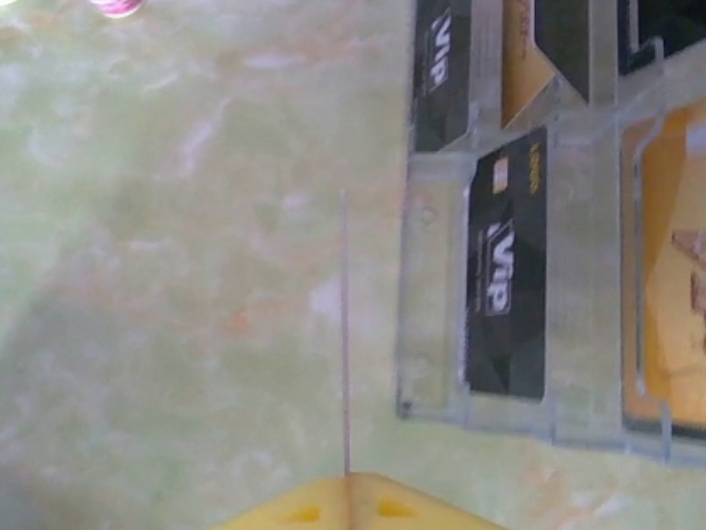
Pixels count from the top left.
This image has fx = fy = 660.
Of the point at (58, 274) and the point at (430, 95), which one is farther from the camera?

The point at (58, 274).

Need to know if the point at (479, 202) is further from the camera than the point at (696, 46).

Yes.

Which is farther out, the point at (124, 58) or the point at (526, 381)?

The point at (124, 58).

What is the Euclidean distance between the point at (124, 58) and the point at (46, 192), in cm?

7.7 cm.

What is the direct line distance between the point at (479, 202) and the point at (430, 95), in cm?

5.6 cm.

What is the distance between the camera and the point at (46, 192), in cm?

31.8 cm.

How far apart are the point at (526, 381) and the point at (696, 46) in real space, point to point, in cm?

10.7 cm.

